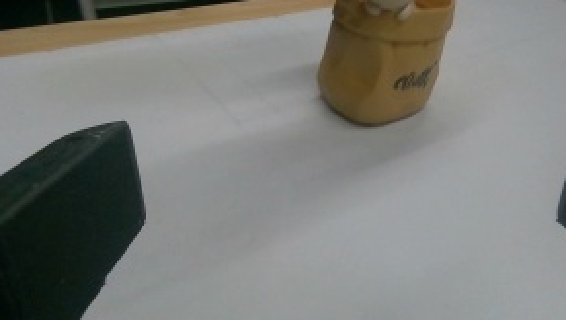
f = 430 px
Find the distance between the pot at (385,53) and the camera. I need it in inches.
9.8 in

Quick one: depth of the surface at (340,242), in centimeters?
20.3 cm

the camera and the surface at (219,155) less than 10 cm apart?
nope

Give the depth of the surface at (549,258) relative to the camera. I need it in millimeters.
198 mm

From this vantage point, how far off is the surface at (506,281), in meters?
0.186 m

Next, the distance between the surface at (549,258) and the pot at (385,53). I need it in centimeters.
14.4 cm

